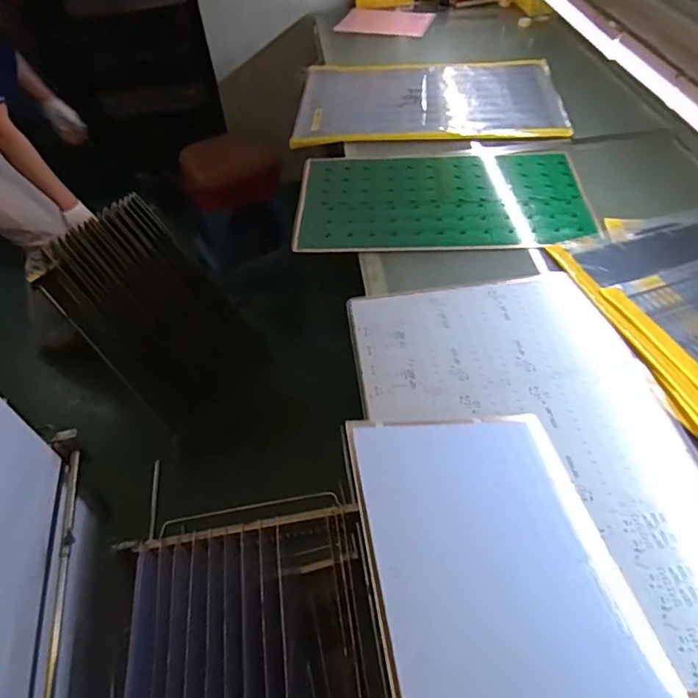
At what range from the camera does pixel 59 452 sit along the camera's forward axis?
2.827 ft

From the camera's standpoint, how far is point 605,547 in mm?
590

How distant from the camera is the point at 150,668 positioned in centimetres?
72.4

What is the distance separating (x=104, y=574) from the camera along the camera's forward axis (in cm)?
101.7

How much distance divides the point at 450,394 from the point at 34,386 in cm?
143.0

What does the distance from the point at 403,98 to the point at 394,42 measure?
24.36 inches

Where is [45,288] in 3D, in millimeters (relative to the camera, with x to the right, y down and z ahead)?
(-780, -156, 1339)

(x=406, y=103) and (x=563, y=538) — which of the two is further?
(x=406, y=103)

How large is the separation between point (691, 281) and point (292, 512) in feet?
2.514

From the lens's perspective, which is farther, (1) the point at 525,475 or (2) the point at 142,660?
(2) the point at 142,660

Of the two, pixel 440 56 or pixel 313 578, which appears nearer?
pixel 313 578

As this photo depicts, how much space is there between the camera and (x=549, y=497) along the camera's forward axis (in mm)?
634

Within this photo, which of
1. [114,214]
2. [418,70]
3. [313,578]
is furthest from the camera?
[418,70]

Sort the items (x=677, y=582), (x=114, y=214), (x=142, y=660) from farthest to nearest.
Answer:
(x=114, y=214), (x=142, y=660), (x=677, y=582)

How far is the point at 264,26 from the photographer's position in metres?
1.813

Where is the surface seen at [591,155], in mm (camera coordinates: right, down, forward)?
(517, -413, 1114)

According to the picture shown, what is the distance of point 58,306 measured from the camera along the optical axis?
4.559 feet

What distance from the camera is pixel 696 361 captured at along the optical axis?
0.743 m

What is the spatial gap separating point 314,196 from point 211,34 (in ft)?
3.811

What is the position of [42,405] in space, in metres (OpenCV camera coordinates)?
(-0.966, 0.177, 1.642)

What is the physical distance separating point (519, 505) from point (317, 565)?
0.537 meters

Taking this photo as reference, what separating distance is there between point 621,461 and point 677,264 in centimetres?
38.6

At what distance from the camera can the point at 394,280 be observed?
930 mm
